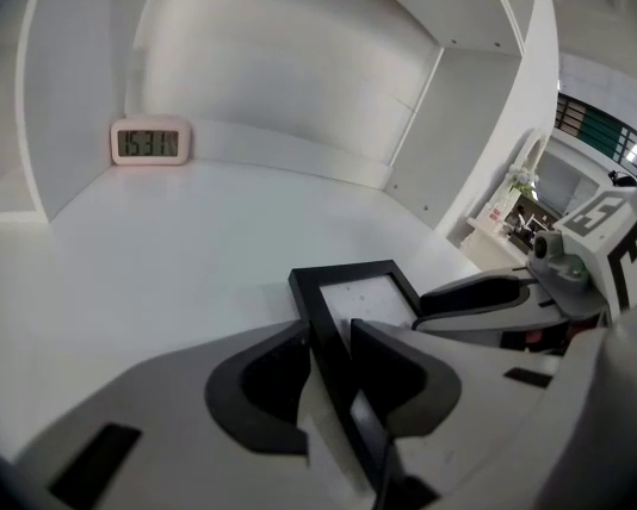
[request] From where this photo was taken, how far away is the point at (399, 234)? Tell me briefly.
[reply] The camera sees the point at (399, 234) at a depth of 31.3 cm.
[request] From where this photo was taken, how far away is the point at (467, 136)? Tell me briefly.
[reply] The camera sees the point at (467, 136) at a depth of 29.6 cm.
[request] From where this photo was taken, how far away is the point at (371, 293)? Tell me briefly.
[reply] The camera sees the point at (371, 293) at a depth of 13.8 cm.
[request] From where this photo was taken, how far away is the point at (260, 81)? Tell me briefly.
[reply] The camera sees the point at (260, 81) at a depth of 27.4 cm.
